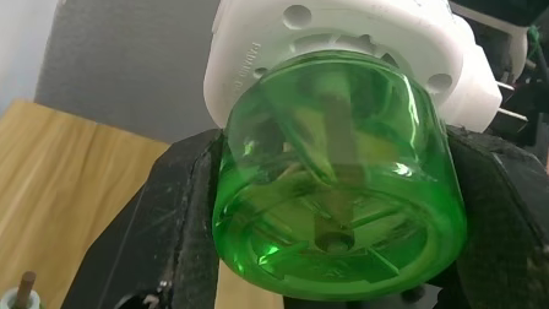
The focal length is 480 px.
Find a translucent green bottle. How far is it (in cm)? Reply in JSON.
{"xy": [338, 204], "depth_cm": 7.8}
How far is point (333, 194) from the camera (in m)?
0.076
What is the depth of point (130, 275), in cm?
6.0
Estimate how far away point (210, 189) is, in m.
0.081
